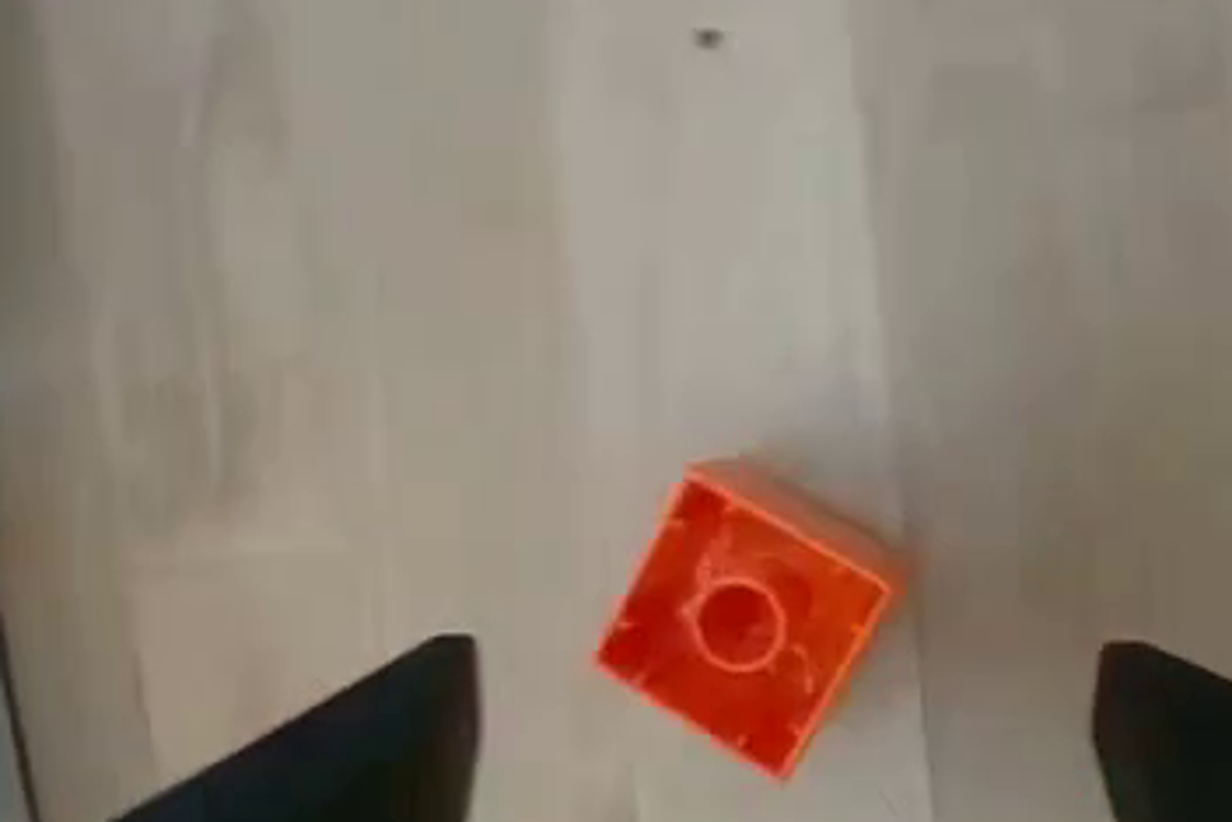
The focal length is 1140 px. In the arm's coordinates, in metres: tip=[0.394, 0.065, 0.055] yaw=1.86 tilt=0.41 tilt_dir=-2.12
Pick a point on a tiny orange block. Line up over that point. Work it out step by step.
Tiny orange block: at (747, 617)
Going straight down, the gripper lands at: (857, 639)
Gap right in the image: about -0.015 m
Gap up in the image: about 0.002 m
Image right, in the arm's axes = (cos(yaw), sin(yaw)) = (cos(1.86), sin(1.86)) = (-0.285, 0.958)
Image up, in the arm's axes = (-sin(yaw), cos(yaw)) = (-0.958, -0.285)
Move = gap right * image right + gap up * image up = -0.015 * (-0.285, 0.958) + 0.002 * (-0.958, -0.285) = (0.002, -0.015) m
New position = tip + move = (0.394, 0.065) + (0.002, -0.015) = (0.396, 0.050) m
Length of the move = sqrt(0.002^2 + (-0.015)^2) = 0.015 m
Lined up to begin with (within 0.02 m)? 0.015 < 0.02, so yes
